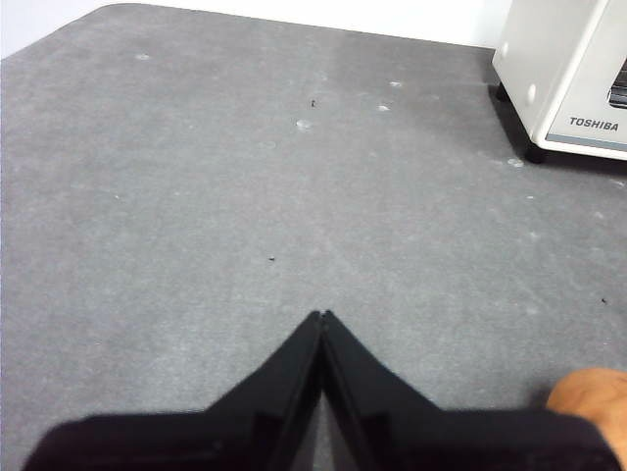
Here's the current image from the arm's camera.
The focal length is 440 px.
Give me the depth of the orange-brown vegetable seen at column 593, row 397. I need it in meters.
Estimated at 0.180 m.

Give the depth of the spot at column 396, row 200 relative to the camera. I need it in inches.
It's roughly 14.1 in from the lens.

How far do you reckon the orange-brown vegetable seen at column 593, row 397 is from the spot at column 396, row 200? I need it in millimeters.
That's roughly 207 mm.

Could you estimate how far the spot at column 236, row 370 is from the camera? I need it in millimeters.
I'd estimate 229 mm.

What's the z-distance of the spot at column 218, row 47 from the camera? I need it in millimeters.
The depth is 575 mm.

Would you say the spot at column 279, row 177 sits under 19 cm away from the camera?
nope

